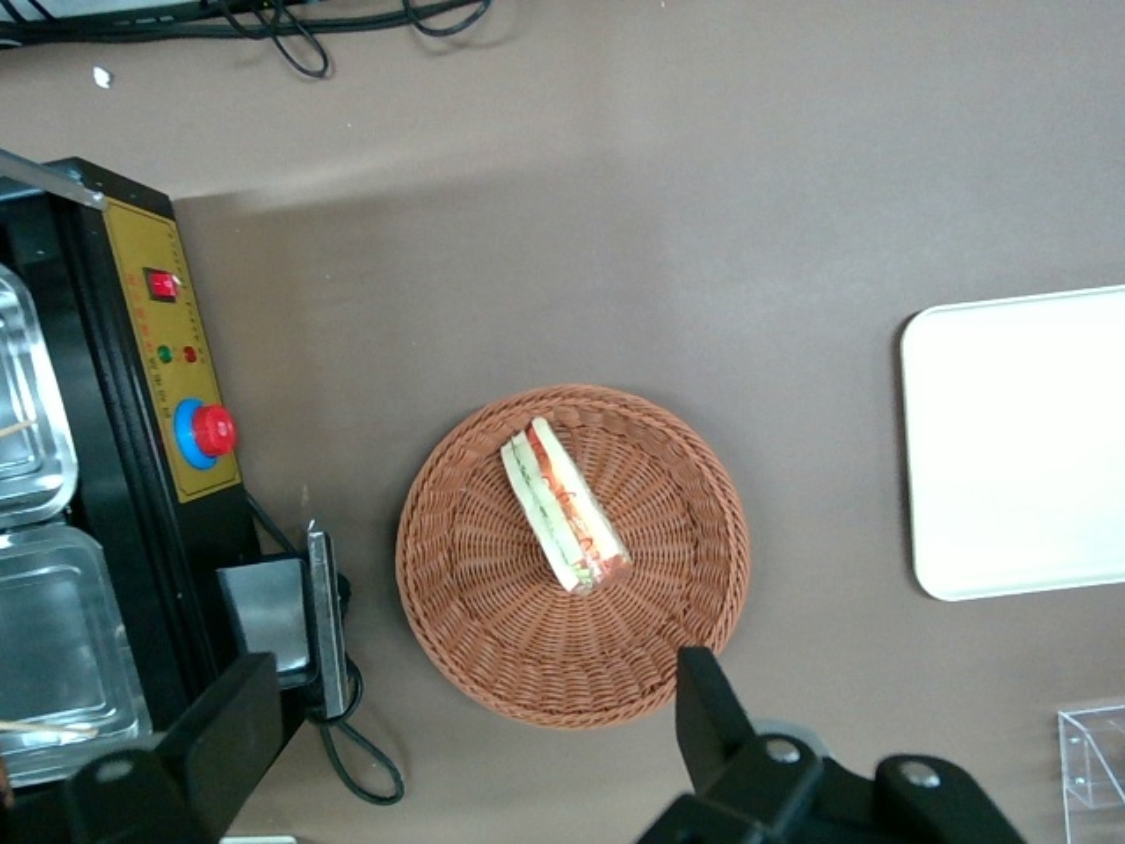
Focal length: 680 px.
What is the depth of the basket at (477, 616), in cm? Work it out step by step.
Actual size: about 29.4 cm
Opposite edges: (448, 678), (693, 433)
Size in pixels = sqrt((693 - 448)^2 + (678 - 433)^2) = 346 px
Distance = focal length * actual size / size in pixels = 680 * 29.4 / 346 = 57.8 cm
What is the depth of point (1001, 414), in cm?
60.3
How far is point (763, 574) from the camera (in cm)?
62.3
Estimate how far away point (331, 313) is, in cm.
60.2
